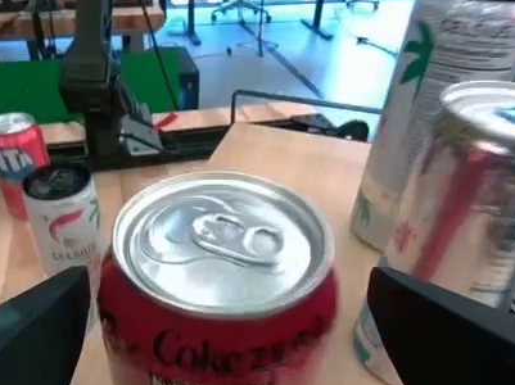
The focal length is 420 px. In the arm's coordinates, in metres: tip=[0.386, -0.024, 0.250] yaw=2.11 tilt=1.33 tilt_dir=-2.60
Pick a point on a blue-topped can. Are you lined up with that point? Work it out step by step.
Blue-topped can: pixel (513, 163)
Going straight down, the gripper lands at: (241, 288)
Gap right in the image ~ 0.083 m
Gap up in the image ~ 0.032 m
Image right, in the arm's axes = (cos(yaw), sin(yaw)) = (cos(2.11), sin(2.11)) = (-0.513, 0.858)
Image up, in the arm's axes = (-sin(yaw), cos(yaw)) = (-0.858, -0.513)
Move = gap right * image right + gap up * image up = 0.083 * (-0.513, 0.858) + 0.032 * (-0.858, -0.513) = (-0.070, 0.055) m
New position = tip + move = (0.386, -0.024) + (-0.070, 0.055) = (0.316, 0.031) m
Distance to move = sqrt((-0.070)**2 + 0.055**2) = 0.089 m
Lined up (within 0.02 m)? 0.089 >= 0.02, so no
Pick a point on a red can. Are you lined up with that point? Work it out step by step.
Red can: pixel (16, 144)
Going straight down, the gripper lands at: (241, 288)
Gap right in the image ~ -0.223 m
Gap up in the image ~ 0.361 m
Image right, in the arm's axes = (cos(yaw), sin(yaw)) = (cos(2.11), sin(2.11)) = (-0.513, 0.858)
Image up, in the arm's axes = (-sin(yaw), cos(yaw)) = (-0.858, -0.513)
Move = gap right * image right + gap up * image up = -0.223 * (-0.513, 0.858) + 0.361 * (-0.858, -0.513) = (-0.195, -0.377) m
New position = tip + move = (0.386, -0.024) + (-0.195, -0.377) = (0.191, -0.401) m
Distance to move = sqrt((-0.195)**2 + (-0.377)**2) = 0.424 m
Lined up (within 0.02 m)? 0.424 >= 0.02, so no
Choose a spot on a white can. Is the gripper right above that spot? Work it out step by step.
White can: pixel (58, 186)
Going straight down, the gripper lands at: (241, 288)
Gap right in the image ~ -0.124 m
Gap up in the image ~ 0.204 m
Image right, in the arm's axes = (cos(yaw), sin(yaw)) = (cos(2.11), sin(2.11)) = (-0.513, 0.858)
Image up, in the arm's axes = (-sin(yaw), cos(yaw)) = (-0.858, -0.513)
Move = gap right * image right + gap up * image up = -0.124 * (-0.513, 0.858) + 0.204 * (-0.858, -0.513) = (-0.111, -0.211) m
New position = tip + move = (0.386, -0.024) + (-0.111, -0.211) = (0.275, -0.235) m
Distance to move = sqrt((-0.111)**2 + (-0.211)**2) = 0.238 m
Lined up (within 0.02 m)? 0.238 >= 0.02, so no
